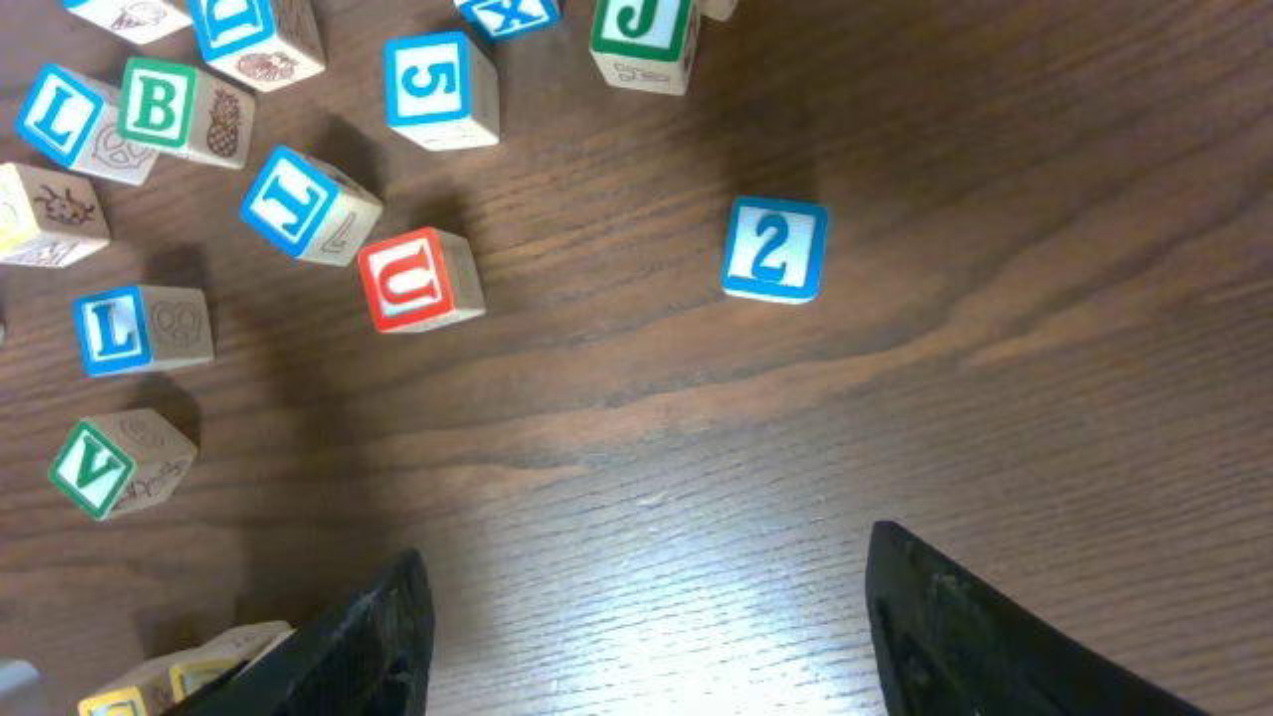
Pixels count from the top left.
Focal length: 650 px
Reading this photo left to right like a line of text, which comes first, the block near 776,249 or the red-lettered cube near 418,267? the red-lettered cube
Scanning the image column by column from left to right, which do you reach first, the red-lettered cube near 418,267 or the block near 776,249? the red-lettered cube
